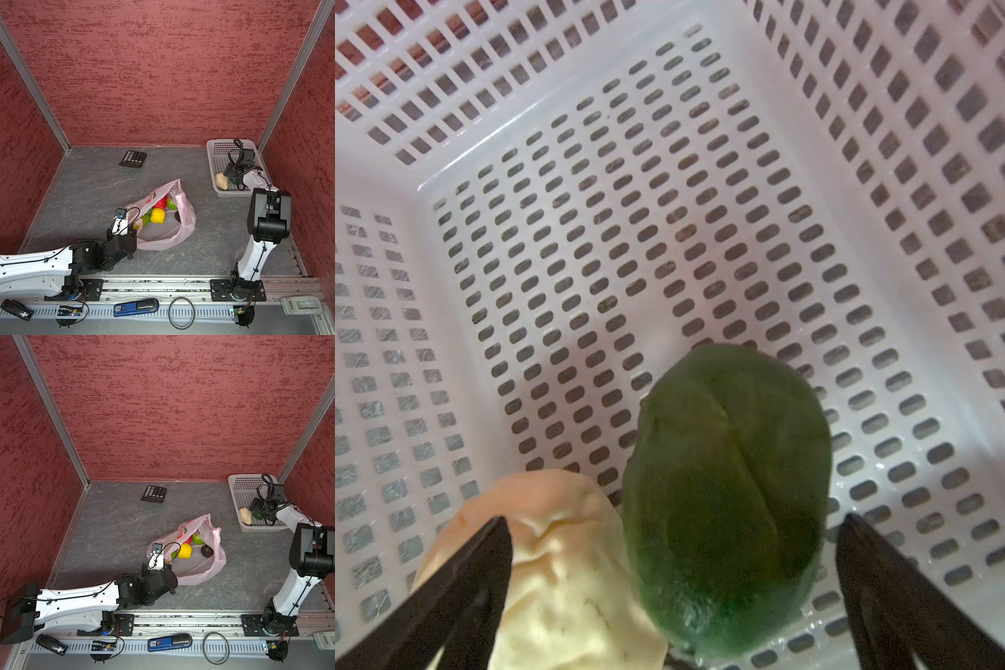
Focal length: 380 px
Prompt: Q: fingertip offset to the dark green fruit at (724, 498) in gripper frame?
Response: 1.5 centimeters right, 0.9 centimeters up and 0.4 centimeters forward in the hand's frame.

